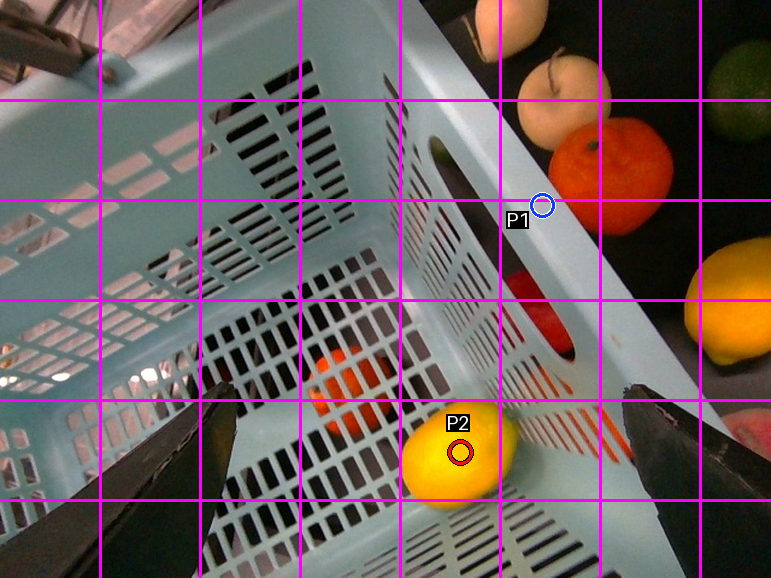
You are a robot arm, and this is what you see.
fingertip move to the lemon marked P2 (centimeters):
right by 3.6, down by 15.1 and forward by 12.2
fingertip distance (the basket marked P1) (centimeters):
8.9
